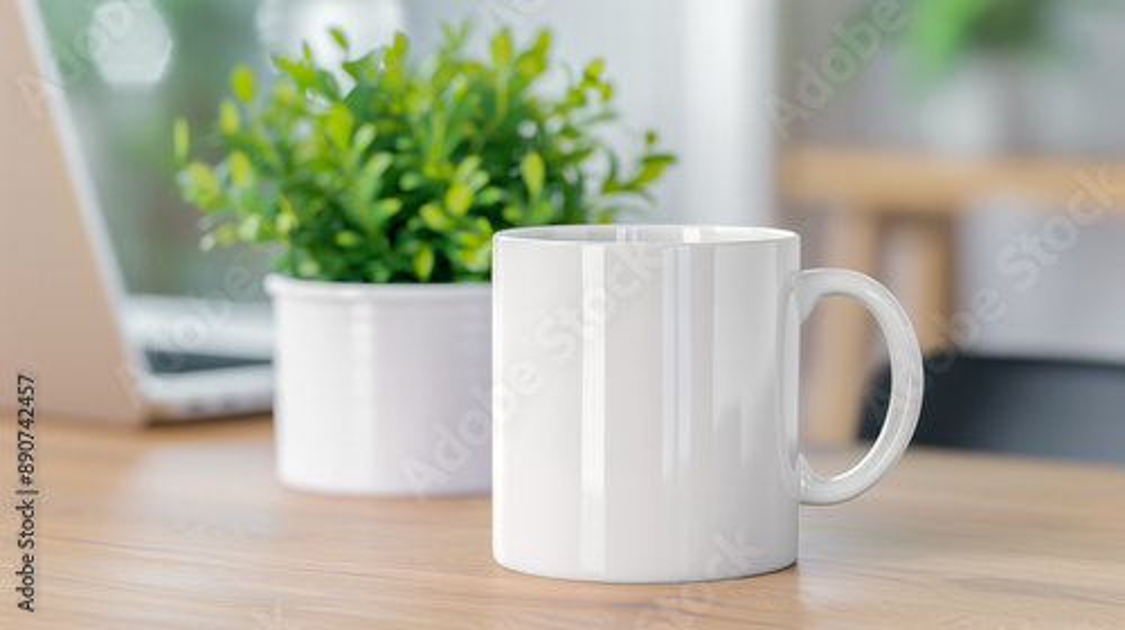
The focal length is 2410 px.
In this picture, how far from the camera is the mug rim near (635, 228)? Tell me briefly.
Close to 69.1 cm.

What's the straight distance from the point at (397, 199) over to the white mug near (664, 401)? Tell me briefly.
Just about 17.1 cm.

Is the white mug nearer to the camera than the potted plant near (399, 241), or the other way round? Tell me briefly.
The white mug is in front.

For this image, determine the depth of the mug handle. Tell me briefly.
66.0 cm from the camera.

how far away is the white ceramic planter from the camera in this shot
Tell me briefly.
75.4 cm or so.

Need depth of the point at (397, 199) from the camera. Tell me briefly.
Depth: 76.8 cm.

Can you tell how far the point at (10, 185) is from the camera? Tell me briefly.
86.0 cm, roughly.

